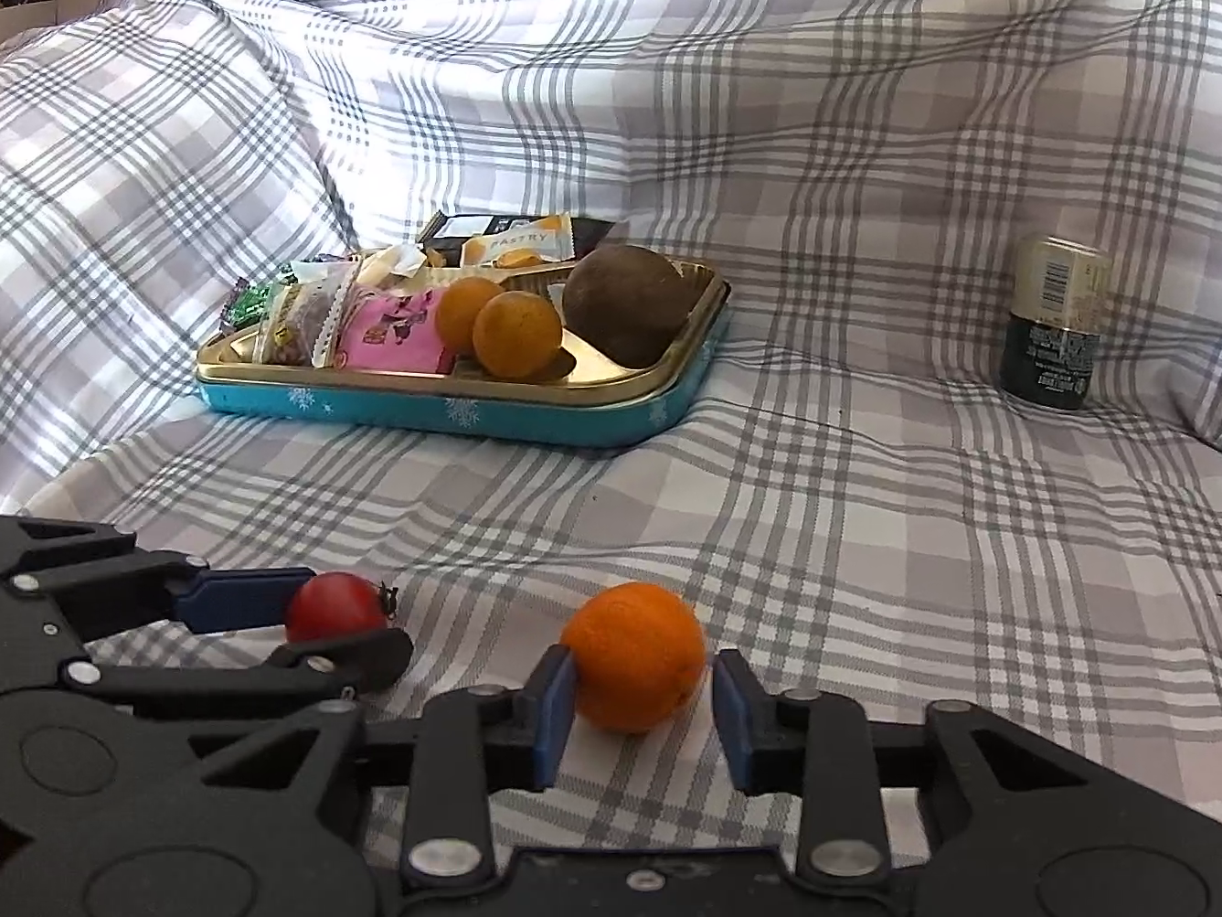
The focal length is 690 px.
Q: To centre the tomato at (330, 604) in the photo, should the tomato at (330, 604) be slid right or left, as seen from the camera?
[a] right
[b] left
A: [a] right
Q: If a depth image from this camera shows near things brighter, would the brown fruit at (629, 300) appear brighter than the tomato at (330, 604)?
[a] no
[b] yes
A: [a] no
Q: If something were placed exactly halfway between the brown fruit at (629, 300) and the tomato at (330, 604), would it appear to the left of the brown fruit at (629, 300)?
[a] no
[b] yes
A: [b] yes
